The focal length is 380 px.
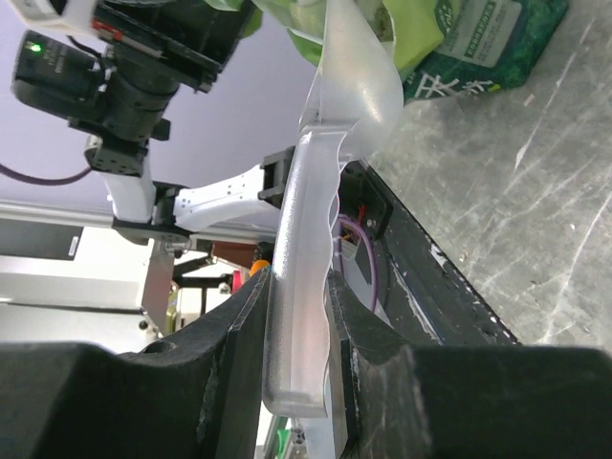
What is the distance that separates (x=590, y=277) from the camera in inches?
9.01

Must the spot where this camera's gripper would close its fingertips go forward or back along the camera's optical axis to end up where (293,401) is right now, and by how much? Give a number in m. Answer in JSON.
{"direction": "back", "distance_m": 0.027}

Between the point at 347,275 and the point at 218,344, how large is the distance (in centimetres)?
53.3

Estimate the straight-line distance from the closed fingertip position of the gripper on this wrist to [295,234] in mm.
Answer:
16

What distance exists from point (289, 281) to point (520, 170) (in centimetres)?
23.8

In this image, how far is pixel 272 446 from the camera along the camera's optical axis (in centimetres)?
87.9

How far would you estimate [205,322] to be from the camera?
0.088 m

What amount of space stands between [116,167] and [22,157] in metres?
0.449

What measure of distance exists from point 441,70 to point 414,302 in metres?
0.234

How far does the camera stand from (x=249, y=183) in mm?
545

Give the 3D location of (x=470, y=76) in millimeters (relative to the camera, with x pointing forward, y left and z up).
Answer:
(302, -128, 122)

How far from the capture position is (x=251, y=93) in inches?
29.48

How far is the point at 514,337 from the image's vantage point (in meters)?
0.279

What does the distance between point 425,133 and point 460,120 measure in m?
0.063

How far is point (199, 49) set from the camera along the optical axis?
0.995 ft

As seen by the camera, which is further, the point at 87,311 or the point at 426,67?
the point at 87,311

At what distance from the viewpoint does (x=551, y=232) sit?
259 millimetres

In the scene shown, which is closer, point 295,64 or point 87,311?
point 295,64

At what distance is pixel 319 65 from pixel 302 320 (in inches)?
4.67

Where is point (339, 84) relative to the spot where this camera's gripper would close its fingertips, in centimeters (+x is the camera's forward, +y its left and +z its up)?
(2.9, -1.8, 8.7)

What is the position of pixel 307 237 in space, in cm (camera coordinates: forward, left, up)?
(14.8, 0.2, -0.4)

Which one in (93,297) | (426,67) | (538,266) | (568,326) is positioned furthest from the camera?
(93,297)

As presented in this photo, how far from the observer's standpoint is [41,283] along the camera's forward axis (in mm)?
3084

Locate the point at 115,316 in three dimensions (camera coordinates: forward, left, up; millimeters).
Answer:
(3265, 1731, -781)

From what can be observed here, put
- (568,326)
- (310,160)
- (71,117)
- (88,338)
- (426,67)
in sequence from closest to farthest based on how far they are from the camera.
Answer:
(310,160)
(568,326)
(426,67)
(71,117)
(88,338)

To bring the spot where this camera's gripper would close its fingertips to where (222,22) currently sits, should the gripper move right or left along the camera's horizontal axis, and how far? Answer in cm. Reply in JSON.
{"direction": "left", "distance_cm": 6.7}

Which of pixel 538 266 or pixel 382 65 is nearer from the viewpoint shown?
pixel 382 65
